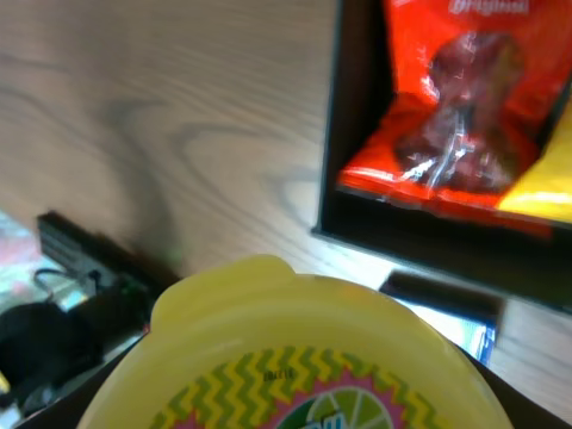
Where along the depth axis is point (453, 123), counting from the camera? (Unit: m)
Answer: Maybe 0.18 meters.
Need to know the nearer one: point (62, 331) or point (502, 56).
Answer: Point (502, 56).
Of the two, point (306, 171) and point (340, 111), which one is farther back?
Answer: Point (306, 171) is deeper.
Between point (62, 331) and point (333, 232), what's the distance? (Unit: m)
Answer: ~0.30 meters
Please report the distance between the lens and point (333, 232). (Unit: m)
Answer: 0.21 meters.
